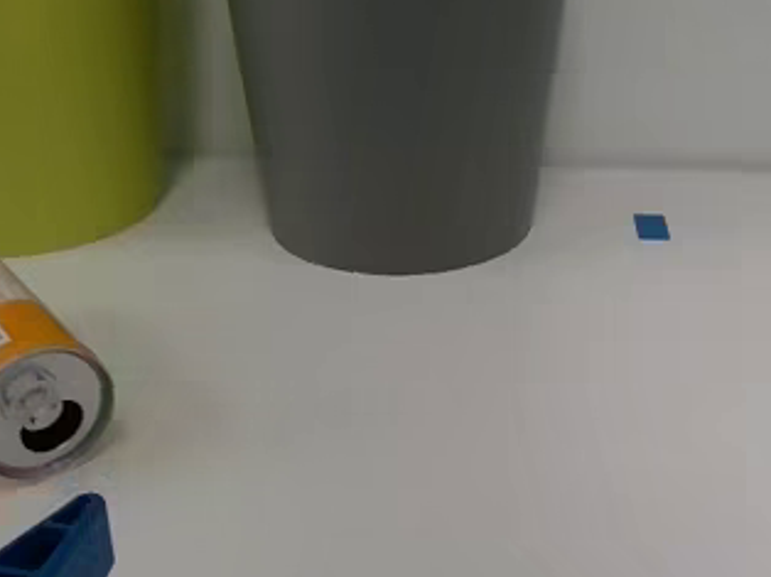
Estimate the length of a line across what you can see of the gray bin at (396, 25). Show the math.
Physical size ≈ 16.4 cm
Opposite edges: (236, 41), (556, 41)
Size in pixels = 556 − 236 = 320 px
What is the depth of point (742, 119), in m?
0.66
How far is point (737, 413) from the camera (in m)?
0.40
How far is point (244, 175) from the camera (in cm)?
64.6
